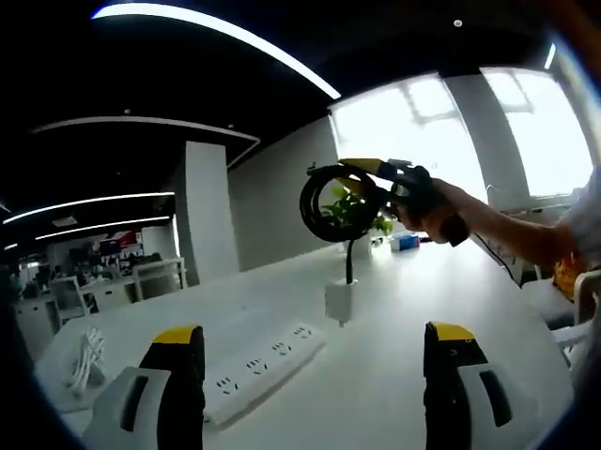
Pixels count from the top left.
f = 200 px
Of pixel (342, 137) and pixel (454, 116), which has the smaller depth?
pixel (454, 116)
does pixel (295, 294) sit further than 0.39 m away from the lens
Write 1 for yes and 0 for no.
1
Work out how far pixel (342, 137) is from pixel (278, 249). I need it in metres. Number only.
1.98
camera to pixel (297, 80) distance pls
I need it in metres. Number only.
1.87
Can you tell how far pixel (278, 249) is from the camera in metres? Number only.
3.19
How far is pixel (190, 336) from me, looking through this camera in metres? Number only.
0.08
Where along the depth axis is pixel (251, 402), counting from the camera in metres? Number only.
0.15
Pixel (297, 80) from pixel (295, 294), distance in metres? Number only.
2.47
